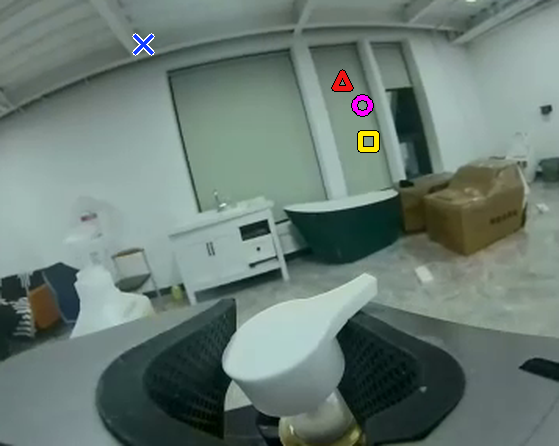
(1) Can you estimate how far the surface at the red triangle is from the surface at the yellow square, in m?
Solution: 0.92 m
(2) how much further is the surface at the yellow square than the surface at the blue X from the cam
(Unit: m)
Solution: 1.08 m
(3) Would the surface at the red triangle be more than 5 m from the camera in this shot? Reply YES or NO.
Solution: NO
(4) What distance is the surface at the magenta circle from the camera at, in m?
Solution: 2.91 m
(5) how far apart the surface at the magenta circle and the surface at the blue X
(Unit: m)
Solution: 2.85 m
